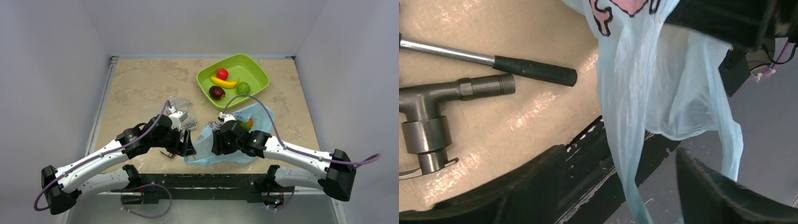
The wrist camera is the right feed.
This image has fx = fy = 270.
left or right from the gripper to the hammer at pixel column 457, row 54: left
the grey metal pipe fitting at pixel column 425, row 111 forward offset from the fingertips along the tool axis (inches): 2
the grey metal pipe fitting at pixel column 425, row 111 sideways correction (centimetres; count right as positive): -15
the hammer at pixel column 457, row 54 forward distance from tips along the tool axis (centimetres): 10
